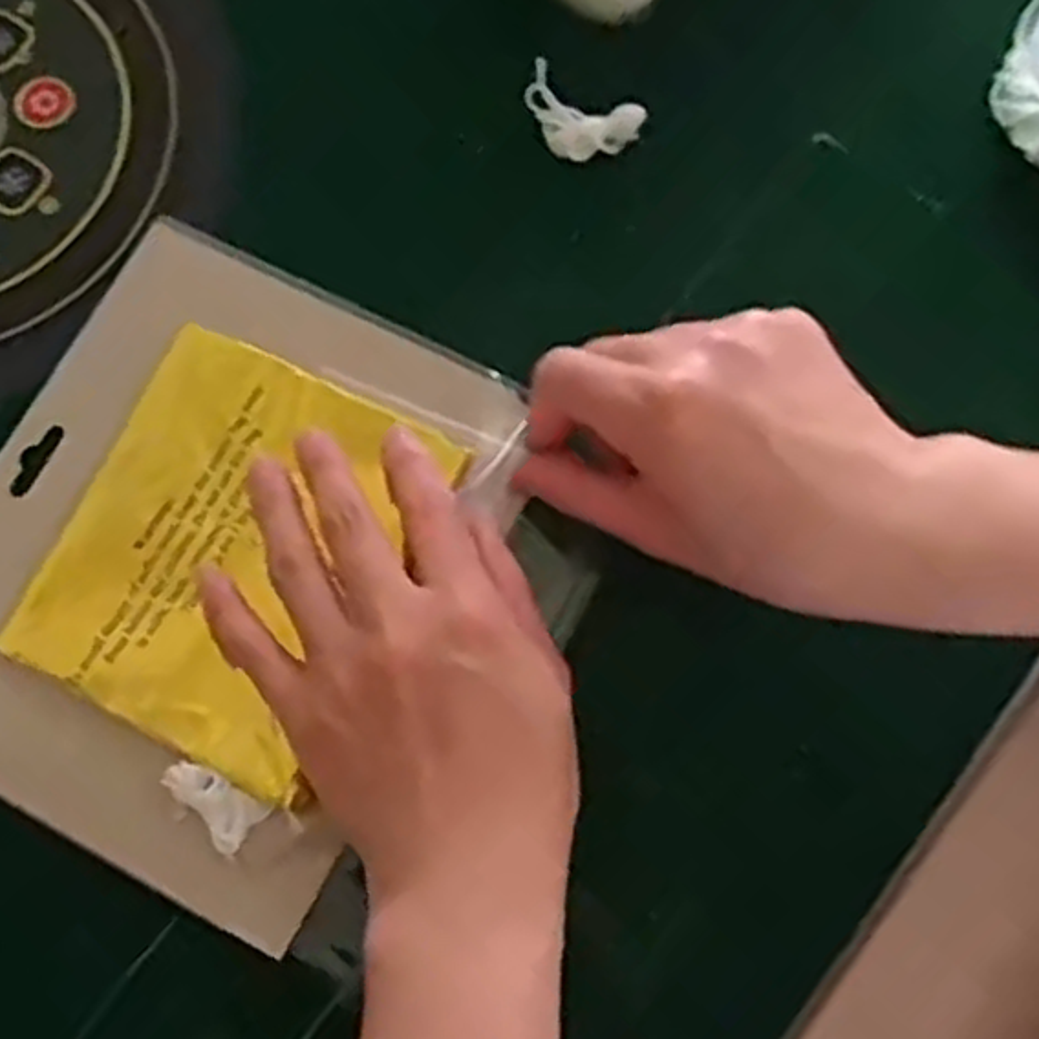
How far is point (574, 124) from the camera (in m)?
0.39
